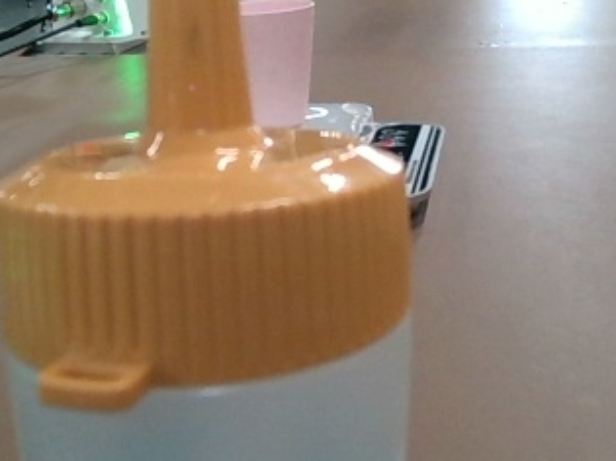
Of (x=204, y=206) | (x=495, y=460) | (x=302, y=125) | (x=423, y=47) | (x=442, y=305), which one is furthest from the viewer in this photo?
(x=423, y=47)

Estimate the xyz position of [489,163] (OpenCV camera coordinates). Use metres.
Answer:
(0.131, -0.049, 0.542)

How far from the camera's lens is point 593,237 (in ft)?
1.40

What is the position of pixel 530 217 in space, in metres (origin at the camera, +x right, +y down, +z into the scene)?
(0.134, -0.008, 0.455)

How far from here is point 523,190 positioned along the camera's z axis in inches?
19.42

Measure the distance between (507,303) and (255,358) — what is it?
30.9cm

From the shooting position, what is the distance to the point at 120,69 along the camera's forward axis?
0.92m

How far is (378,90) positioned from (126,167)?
67.8 cm

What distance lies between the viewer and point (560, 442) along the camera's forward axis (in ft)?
0.93

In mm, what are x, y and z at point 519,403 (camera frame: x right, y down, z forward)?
(83, 67, 304)

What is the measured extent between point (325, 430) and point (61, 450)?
29 mm

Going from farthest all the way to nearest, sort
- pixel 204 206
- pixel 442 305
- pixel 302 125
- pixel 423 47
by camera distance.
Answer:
pixel 423 47 → pixel 302 125 → pixel 442 305 → pixel 204 206

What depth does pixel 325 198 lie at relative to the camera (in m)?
0.08

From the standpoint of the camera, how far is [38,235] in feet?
0.26

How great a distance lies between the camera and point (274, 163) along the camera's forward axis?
8.6 centimetres

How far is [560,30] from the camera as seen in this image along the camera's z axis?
95.5cm

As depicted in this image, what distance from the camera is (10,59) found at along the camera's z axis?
1.02 metres

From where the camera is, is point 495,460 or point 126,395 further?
point 495,460

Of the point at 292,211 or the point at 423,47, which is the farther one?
the point at 423,47

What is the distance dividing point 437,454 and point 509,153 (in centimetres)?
32.4

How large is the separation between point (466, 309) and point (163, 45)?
0.989 feet

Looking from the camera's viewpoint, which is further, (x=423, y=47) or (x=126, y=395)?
(x=423, y=47)

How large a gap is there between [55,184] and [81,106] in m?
0.72
